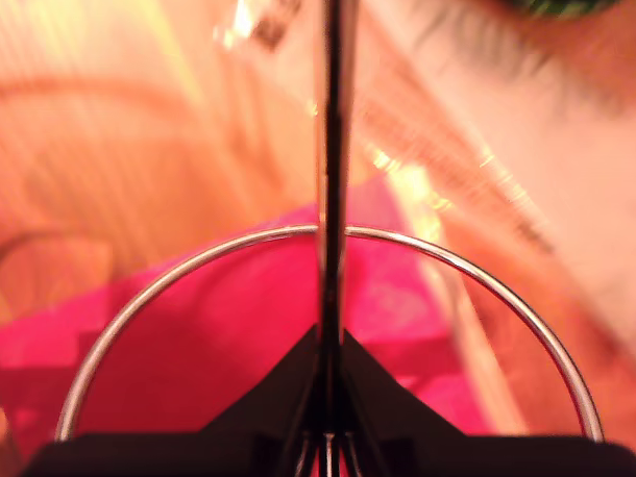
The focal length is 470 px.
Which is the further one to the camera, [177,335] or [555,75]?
[555,75]

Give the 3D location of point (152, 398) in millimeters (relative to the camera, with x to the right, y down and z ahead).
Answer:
(-59, 57, 168)

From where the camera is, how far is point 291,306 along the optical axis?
0.592 feet

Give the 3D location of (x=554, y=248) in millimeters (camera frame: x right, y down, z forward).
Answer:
(101, 4, 203)

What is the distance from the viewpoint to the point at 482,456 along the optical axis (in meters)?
0.054

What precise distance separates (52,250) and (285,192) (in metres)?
0.086

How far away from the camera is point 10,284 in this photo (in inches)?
6.48

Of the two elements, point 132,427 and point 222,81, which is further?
point 222,81

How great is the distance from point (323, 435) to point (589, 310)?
0.152m

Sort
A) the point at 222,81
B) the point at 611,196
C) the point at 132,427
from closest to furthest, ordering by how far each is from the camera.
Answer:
the point at 132,427, the point at 222,81, the point at 611,196

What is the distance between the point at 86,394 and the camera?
16.3cm

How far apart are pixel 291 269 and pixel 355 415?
0.096 m

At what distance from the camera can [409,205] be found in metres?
0.193

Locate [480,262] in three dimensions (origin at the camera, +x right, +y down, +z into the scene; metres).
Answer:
(0.068, 0.010, 0.197)

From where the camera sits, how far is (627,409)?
20.1cm

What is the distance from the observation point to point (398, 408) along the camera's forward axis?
0.085 m

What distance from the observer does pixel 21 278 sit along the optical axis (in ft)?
0.542

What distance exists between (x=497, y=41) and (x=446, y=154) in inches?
2.29

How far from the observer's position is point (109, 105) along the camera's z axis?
17.7 cm

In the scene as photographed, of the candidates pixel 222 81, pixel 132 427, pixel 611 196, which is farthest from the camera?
pixel 611 196

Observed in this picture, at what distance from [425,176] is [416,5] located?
0.245 ft
